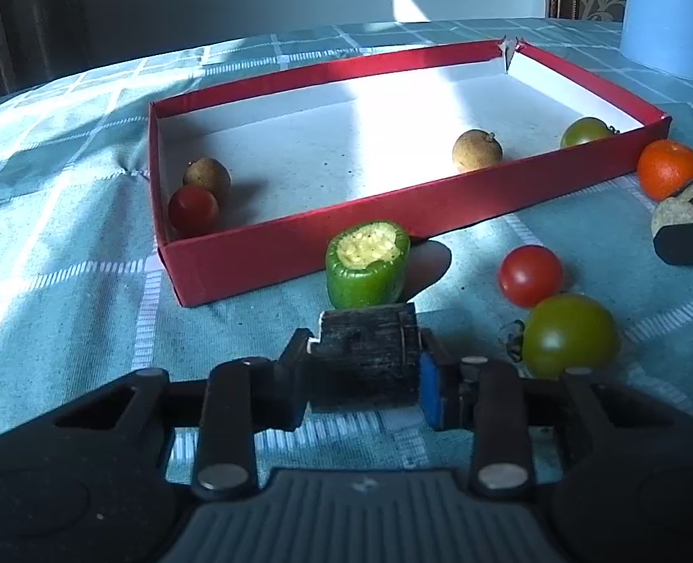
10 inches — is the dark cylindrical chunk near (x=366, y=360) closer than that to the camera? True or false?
true
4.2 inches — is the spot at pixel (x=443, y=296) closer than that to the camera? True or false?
false
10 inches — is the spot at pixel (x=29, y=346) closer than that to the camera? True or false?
true
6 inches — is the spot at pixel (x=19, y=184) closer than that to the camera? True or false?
false
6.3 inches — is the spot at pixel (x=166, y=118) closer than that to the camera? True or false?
false
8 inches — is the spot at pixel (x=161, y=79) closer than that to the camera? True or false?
false
